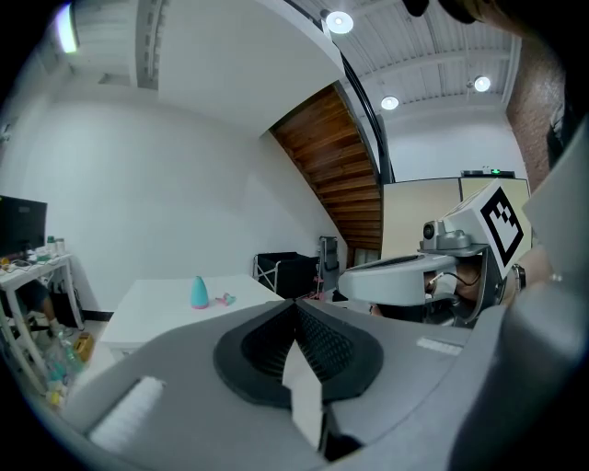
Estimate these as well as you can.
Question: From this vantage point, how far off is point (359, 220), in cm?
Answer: roughly 286 centimetres

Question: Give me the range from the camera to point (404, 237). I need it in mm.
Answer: roughly 1359 millimetres

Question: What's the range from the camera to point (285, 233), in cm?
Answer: roughly 225 centimetres

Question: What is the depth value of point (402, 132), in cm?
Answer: roughly 203 centimetres

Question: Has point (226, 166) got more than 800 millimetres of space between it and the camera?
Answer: yes

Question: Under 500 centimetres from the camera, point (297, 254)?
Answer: yes

